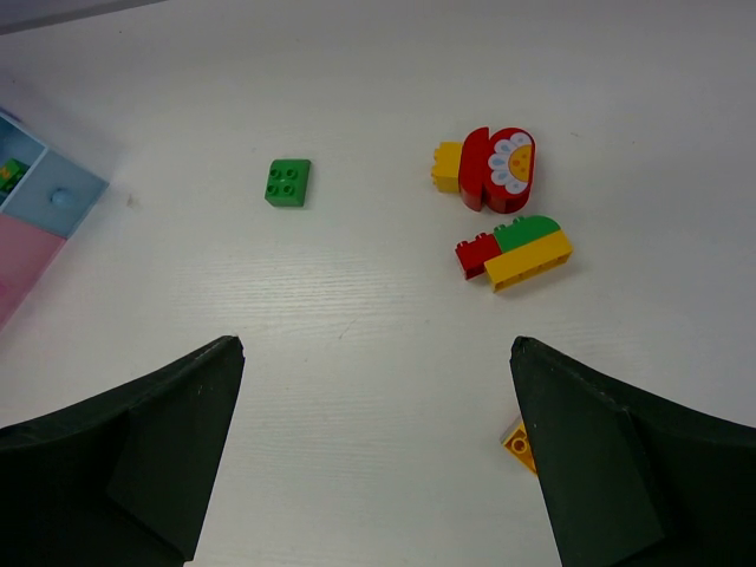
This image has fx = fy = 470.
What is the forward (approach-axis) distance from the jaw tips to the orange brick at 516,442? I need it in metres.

0.053 m forward.

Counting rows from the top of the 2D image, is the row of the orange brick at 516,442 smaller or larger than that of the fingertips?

The row number is larger for the orange brick at 516,442.

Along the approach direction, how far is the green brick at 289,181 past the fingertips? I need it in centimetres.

Around 26.7 cm to go.

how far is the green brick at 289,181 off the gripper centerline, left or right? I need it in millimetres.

79 mm to the left.

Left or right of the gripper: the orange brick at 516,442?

Right.

